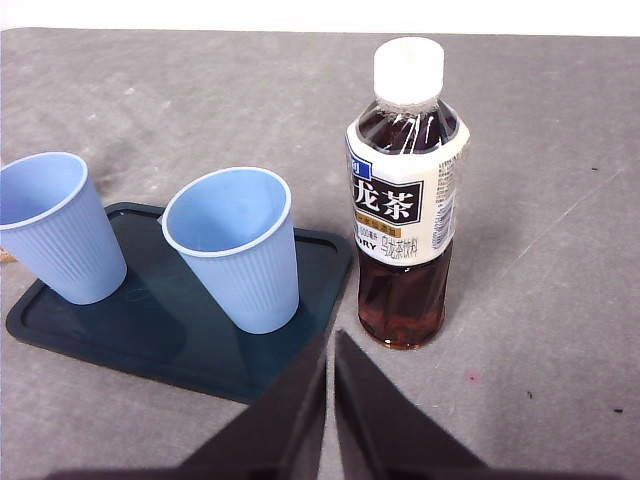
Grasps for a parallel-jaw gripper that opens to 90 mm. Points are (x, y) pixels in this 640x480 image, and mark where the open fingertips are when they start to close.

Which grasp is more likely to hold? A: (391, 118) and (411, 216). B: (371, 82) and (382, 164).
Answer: B

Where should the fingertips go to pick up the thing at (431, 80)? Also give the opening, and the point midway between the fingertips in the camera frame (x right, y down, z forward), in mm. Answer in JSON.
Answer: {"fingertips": [[340, 130], [482, 105]], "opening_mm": 68, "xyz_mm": [39, -57, 212]}

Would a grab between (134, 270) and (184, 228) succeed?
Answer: No

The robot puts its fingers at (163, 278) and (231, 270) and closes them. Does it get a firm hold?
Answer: No

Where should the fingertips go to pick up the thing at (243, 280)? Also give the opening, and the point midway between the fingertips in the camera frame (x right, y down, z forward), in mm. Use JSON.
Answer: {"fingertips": [[171, 263], [306, 239]], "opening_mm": 90, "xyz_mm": [-59, 8, 299]}

